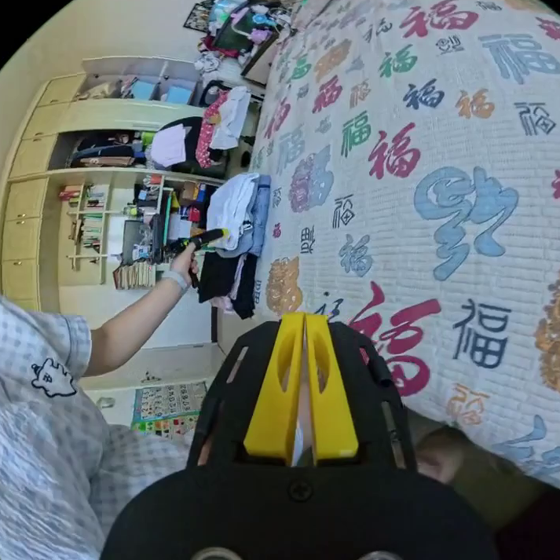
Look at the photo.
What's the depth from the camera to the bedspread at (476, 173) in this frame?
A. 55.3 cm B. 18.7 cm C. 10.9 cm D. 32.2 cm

B

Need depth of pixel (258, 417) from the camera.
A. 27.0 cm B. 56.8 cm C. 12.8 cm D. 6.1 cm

D

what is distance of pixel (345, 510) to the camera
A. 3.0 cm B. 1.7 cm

A

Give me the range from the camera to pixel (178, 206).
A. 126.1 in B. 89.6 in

B

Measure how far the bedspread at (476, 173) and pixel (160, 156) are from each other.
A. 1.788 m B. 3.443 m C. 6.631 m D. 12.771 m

A

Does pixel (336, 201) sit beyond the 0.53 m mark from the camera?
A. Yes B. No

B

